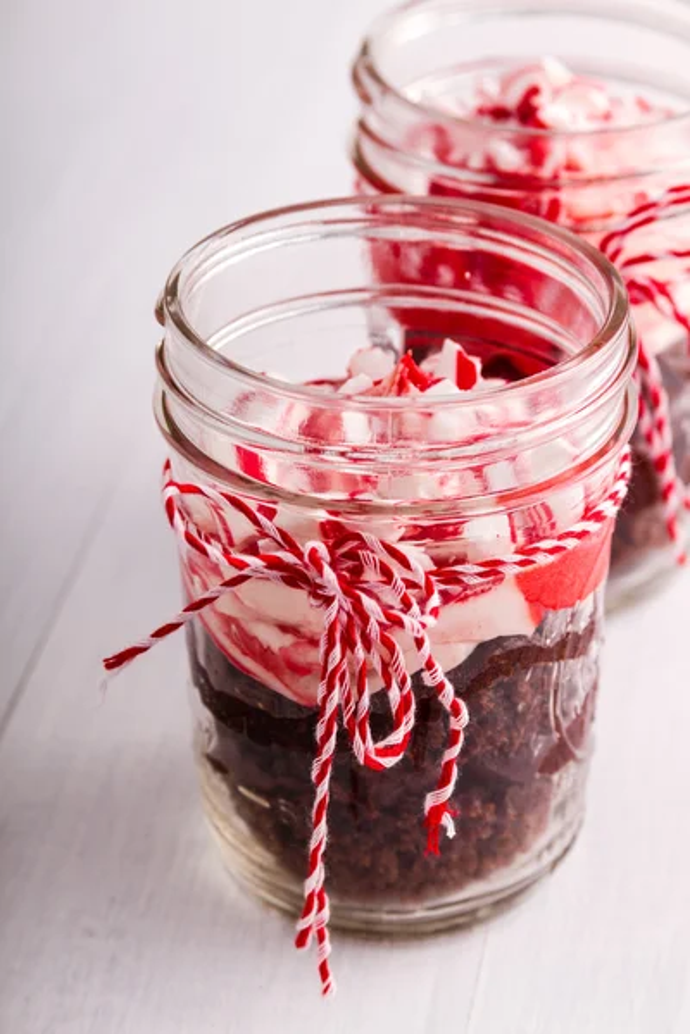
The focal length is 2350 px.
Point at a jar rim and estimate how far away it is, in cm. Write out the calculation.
Location: (399, 205)
Endpoints: (161, 298), (623, 292)
Size in pixels = sqrt((623 - 161)^2 + (298 - 292)^2) = 462 px
Real size: about 6.9 cm
Depth = focal length * real size / size in pixels = 2350 * 6.9 / 462 = 35.1 cm
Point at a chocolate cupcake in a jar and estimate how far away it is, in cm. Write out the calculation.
Location: (395, 550)
Endpoints: (326, 991), (395, 199)
Size in pixels = sqrt((395 - 326)^2 + (991 - 199)^2) = 795 px
Real size: about 11.9 cm
Depth = focal length * real size / size in pixels = 2350 * 11.9 / 795 = 35.2 cm
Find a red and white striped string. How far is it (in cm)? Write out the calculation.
Location: (357, 645)
Endpoints: (332, 991), (357, 536)
Size in pixels = sqrt((357 - 332)^2 + (991 - 536)^2) = 456 px
Real size: about 6.5 cm
Depth = focal length * real size / size in pixels = 2350 * 6.5 / 456 = 33.5 cm
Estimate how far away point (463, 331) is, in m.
0.397
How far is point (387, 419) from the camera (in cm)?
32.7
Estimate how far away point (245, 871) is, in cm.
38.3
